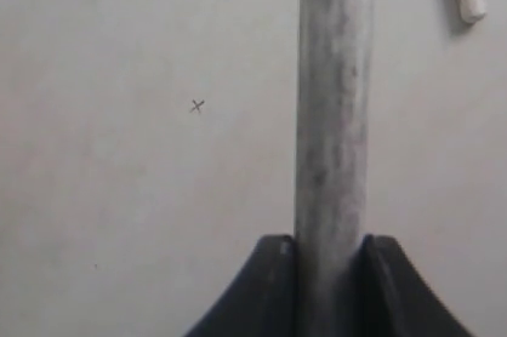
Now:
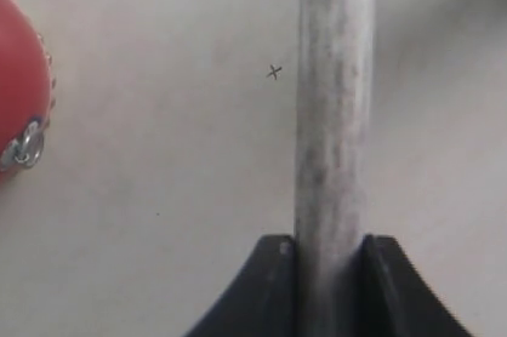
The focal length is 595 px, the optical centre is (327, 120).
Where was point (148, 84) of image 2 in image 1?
[67, 136]
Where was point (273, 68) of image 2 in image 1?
[195, 103]
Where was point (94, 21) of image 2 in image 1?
[3, 80]
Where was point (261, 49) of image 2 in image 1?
[179, 86]
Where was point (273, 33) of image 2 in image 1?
[189, 69]
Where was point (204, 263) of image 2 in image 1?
[148, 309]
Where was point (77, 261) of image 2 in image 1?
[15, 326]
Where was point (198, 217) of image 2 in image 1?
[136, 263]
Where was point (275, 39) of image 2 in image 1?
[192, 75]
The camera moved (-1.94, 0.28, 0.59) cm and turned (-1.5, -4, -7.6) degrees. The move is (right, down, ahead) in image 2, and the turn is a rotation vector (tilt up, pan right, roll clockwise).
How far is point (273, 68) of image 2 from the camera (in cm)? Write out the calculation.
Match in image 1: (195, 103)
Lens distortion: small
Without the rotation = (195, 103) rotated by (1.5, 4, 7.6) degrees = (242, 73)
Parallax in x = 242 - 273 = -31 px
Pixels from centre = 242 - 327 = -85 px
Depth = (focal length * move right - pixels from centre * move ahead) / parallax = (595 * (-1.94) - (-85) * 0.59) / (-31) = (-1154.3 - (-50.15)) / (-31) = -1104.15 / (-31) = 35.6 cm
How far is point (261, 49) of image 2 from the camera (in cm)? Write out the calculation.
Match in image 1: (179, 86)
Lens distortion: small
Without the rotation = (179, 86) rotated by (1.5, 4, 7.6) degrees = (229, 55)
Parallax in x = 229 - 261 = -32 px
Pixels from centre = 229 - 327 = -98 px
Depth = (focal length * move right - pixels from centre * move ahead) / parallax = (595 * (-1.94) - (-98) * 0.59) / (-32) = (-1154.3 - (-57.82)) / (-32) = -1096.48 / (-32) = 34.3 cm
